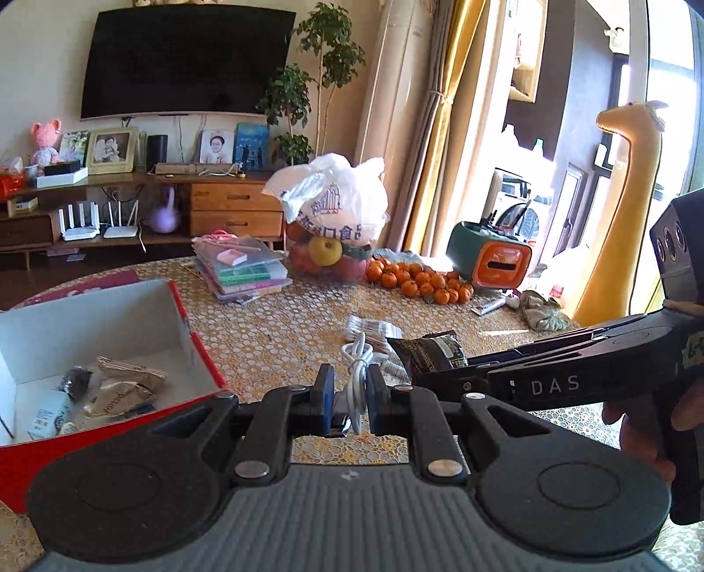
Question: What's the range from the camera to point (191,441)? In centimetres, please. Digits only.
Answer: 6.4

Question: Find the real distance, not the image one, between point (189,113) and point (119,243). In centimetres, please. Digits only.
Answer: 82.4

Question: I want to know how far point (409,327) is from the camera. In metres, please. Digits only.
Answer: 0.594

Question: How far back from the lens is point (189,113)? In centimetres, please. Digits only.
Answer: 151.5

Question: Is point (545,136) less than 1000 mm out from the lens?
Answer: no

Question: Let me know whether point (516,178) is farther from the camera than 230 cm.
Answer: no

